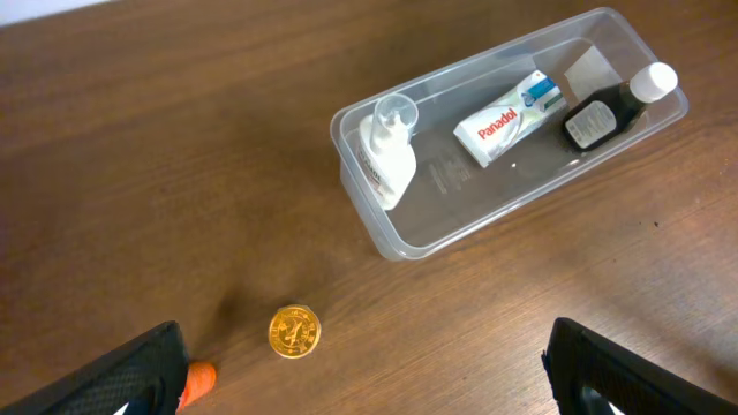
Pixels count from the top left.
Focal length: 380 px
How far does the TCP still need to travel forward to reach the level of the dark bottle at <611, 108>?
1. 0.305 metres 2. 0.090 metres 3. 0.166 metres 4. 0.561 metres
1.
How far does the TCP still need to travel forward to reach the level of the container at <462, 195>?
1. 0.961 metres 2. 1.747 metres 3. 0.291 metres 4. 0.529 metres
3.
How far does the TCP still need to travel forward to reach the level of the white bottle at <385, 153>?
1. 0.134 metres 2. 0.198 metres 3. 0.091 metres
2.
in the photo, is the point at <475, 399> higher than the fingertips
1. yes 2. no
2.
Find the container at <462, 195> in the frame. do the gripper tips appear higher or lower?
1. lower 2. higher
1.
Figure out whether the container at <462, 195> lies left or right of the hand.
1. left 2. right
2.
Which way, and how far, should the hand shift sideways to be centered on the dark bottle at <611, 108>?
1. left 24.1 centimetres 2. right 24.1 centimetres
2.
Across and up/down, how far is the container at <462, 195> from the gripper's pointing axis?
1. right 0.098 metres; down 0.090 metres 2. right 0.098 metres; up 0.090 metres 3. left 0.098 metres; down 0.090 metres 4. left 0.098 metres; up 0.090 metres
1.
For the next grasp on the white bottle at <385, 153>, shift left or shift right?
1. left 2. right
2.
